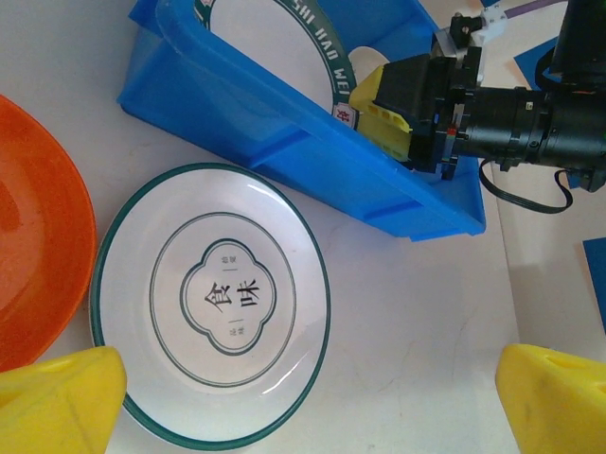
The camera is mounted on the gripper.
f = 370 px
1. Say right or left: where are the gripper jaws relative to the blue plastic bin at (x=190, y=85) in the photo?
Right.
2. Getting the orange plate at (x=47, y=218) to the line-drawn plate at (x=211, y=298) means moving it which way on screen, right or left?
Right.
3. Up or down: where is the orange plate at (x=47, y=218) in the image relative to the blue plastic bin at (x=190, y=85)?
Down.
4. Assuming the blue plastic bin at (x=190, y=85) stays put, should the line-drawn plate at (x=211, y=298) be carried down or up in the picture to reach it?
Up.
